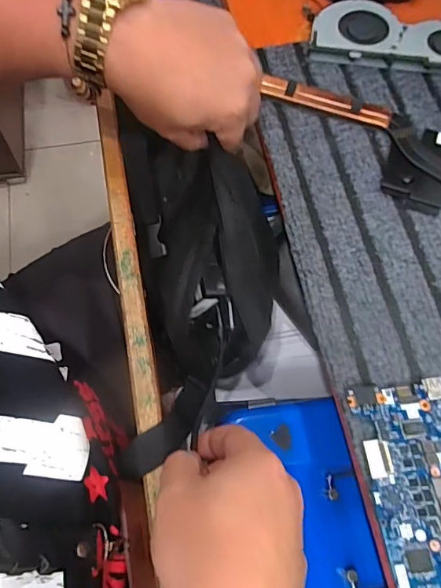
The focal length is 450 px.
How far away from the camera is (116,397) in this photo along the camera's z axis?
44.9 cm

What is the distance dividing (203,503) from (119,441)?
0.166 metres

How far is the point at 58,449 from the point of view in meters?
0.307

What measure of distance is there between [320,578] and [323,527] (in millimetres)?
34

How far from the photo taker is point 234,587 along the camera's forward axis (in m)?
0.212

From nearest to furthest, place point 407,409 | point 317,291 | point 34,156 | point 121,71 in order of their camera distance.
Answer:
1. point 121,71
2. point 407,409
3. point 317,291
4. point 34,156

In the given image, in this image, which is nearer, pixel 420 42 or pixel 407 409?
pixel 407 409

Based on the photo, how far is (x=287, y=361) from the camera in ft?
1.604

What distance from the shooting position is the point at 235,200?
0.395 m

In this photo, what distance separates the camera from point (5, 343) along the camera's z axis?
0.974 ft

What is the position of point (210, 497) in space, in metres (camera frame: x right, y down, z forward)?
(-0.007, 0.109, 0.246)

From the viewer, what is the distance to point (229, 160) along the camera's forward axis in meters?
0.394

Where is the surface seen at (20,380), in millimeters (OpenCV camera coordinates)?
(-140, 60, 302)

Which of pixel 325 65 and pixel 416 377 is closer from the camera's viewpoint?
pixel 416 377

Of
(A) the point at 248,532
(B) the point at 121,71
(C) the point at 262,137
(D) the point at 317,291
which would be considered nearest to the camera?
(A) the point at 248,532

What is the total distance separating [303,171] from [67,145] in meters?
1.128

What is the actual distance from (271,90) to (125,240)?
19.3 cm

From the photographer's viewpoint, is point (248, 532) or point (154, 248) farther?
point (154, 248)

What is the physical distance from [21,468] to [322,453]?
0.226 m

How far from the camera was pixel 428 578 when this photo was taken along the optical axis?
0.945 feet

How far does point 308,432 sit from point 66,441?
0.611ft

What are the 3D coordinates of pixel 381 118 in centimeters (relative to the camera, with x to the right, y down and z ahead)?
(13.7, -15.3, 40.9)

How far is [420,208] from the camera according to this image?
1.263 ft
